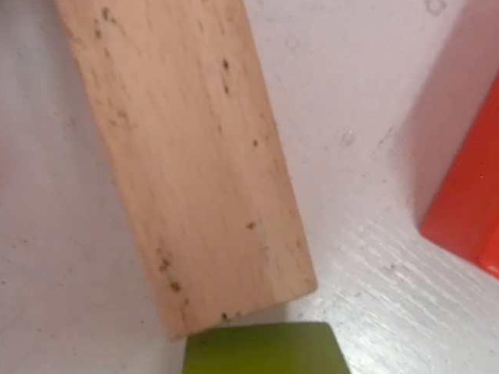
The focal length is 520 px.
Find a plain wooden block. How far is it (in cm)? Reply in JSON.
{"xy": [152, 12], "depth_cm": 8.3}
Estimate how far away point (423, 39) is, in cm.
11.1
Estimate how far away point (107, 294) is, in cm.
11.5
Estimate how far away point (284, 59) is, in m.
0.108
